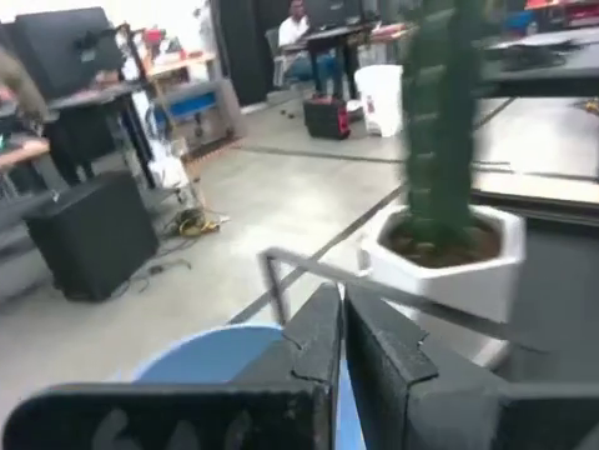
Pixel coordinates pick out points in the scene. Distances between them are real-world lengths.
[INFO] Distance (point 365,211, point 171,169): 1.76 m
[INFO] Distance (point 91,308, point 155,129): 1.68 m
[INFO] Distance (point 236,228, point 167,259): 0.50 m
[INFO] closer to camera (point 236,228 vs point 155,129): point 236,228
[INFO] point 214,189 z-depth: 3.61 m
